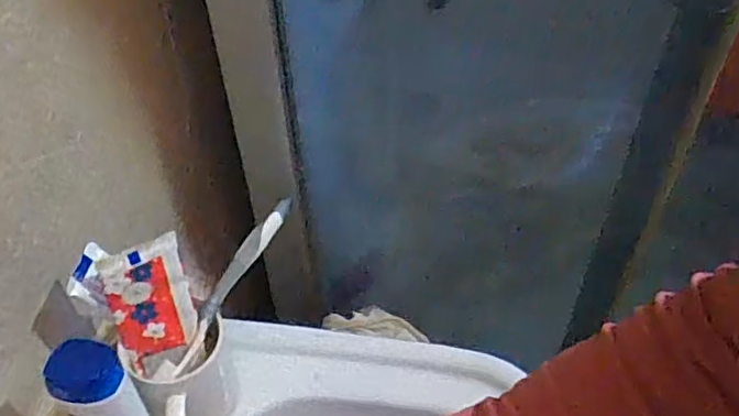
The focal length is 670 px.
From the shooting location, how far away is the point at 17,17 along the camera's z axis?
44.7 cm

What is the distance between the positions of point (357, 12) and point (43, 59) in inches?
13.89

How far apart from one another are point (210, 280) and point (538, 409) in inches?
19.56

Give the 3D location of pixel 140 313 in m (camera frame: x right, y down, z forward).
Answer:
(-0.174, 0.080, 0.506)

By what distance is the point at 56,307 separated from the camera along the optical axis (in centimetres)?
52.0

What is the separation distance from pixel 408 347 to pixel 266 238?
18.0 cm

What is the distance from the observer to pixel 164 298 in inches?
20.22

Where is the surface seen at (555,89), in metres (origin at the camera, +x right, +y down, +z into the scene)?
(0.211, -0.134, 0.758)

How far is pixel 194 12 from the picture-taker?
558mm

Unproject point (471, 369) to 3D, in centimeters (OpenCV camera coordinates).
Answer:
(9.2, 14.6, 60.6)

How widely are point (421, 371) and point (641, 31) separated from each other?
411mm

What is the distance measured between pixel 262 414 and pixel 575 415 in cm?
29.2

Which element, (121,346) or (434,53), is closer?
(121,346)

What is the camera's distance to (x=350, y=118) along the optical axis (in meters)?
0.799

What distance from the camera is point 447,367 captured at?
607 mm

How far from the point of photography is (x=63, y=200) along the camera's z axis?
1.716 ft

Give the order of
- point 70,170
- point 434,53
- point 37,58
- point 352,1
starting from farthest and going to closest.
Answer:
1. point 434,53
2. point 352,1
3. point 70,170
4. point 37,58

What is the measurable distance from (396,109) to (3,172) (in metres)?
0.456

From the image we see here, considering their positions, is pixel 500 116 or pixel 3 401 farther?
pixel 500 116

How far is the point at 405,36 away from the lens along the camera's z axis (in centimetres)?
77.4

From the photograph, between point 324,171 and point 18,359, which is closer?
point 18,359

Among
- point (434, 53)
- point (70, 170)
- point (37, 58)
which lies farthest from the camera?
point (434, 53)

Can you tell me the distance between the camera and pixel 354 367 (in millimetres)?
608
